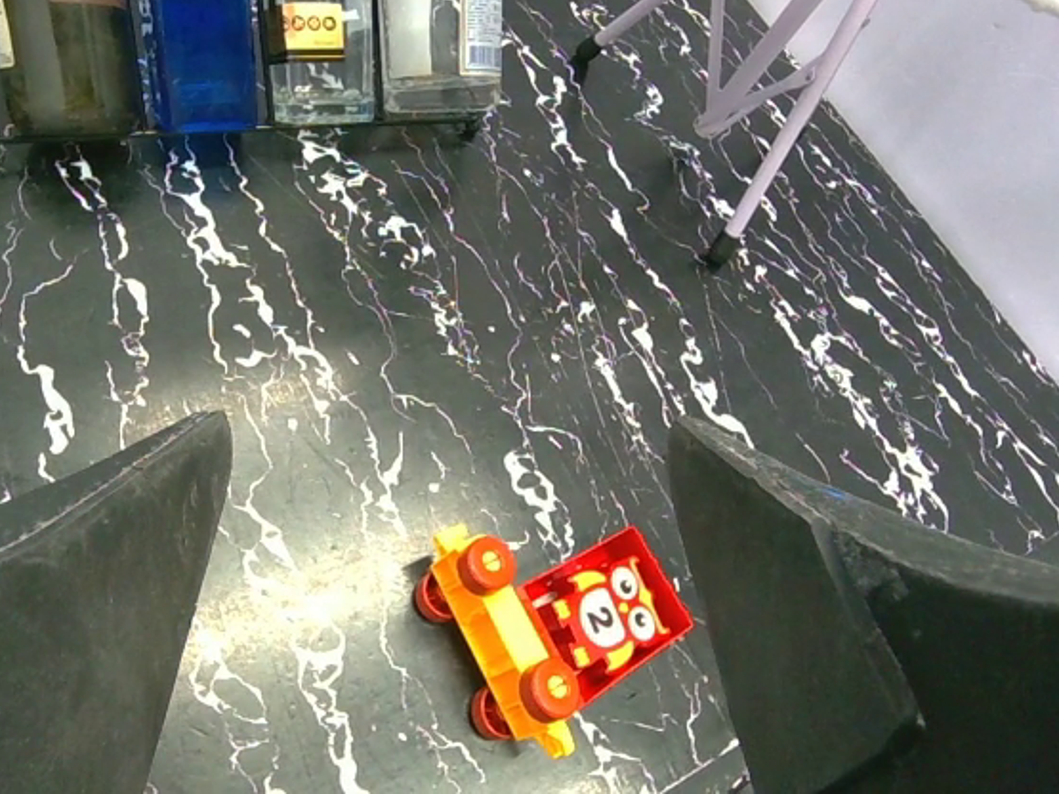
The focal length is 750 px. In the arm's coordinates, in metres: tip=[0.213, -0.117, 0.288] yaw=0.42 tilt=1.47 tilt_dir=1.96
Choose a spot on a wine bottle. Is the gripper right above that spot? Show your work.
Wine bottle: at (58, 16)
Where the gripper would land: (269, 670)
Offset right in the image ≈ -0.176 m
Offset up in the image ≈ 0.313 m
Image right, in the arm's axes = (cos(yaw), sin(yaw)) = (cos(0.42), sin(0.42)) = (0.913, 0.408)
Image up, in the arm's axes = (-sin(yaw), cos(yaw)) = (-0.408, 0.913)
Move = offset right * image right + offset up * image up = -0.176 * (0.913, 0.408) + 0.313 * (-0.408, 0.913) = (-0.288, 0.214) m
Goal = tip + move = (0.213, -0.117) + (-0.288, 0.214) = (-0.075, 0.097) m
Distance to move = sqrt((-0.288)^2 + 0.214^2) = 0.359 m
Lined up (within 0.02 m)? 0.359 >= 0.02, so no
